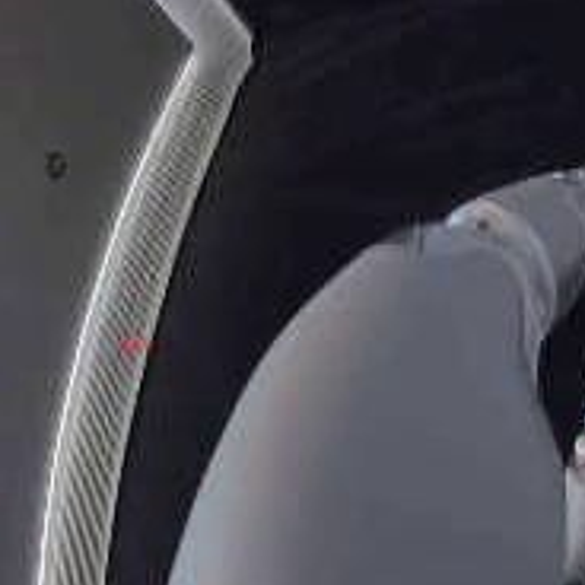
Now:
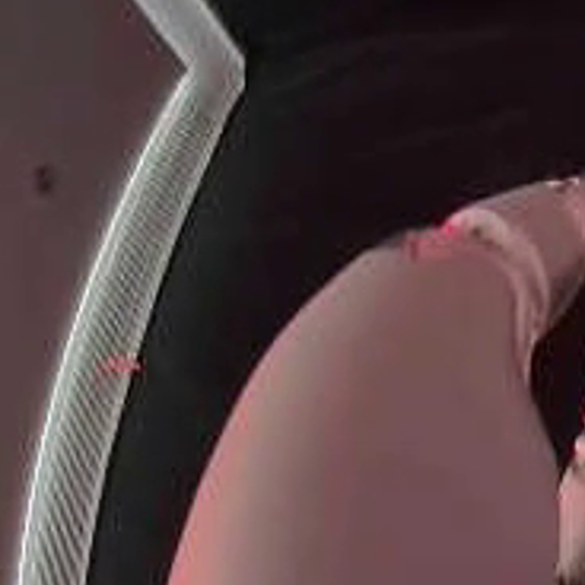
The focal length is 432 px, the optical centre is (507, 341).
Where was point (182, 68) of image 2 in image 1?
[189, 46]
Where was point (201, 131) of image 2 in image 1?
[211, 108]
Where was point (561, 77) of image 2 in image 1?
[571, 33]
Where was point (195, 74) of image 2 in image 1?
[201, 52]
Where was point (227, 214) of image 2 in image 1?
[239, 188]
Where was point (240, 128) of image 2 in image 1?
[249, 103]
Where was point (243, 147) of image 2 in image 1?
[253, 122]
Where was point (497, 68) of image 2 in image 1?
[507, 27]
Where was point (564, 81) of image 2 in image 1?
[575, 36]
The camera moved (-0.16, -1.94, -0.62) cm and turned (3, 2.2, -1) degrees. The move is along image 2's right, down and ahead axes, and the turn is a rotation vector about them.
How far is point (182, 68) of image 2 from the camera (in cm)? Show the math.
Same point in image 1: (189, 46)
Lens distortion: too large to triangulate
Estimated depth ≈ 118.0 cm
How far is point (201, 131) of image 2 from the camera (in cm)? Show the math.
Same point in image 1: (211, 108)
Lens distortion: too large to triangulate
Estimated depth ≈ 131.2 cm
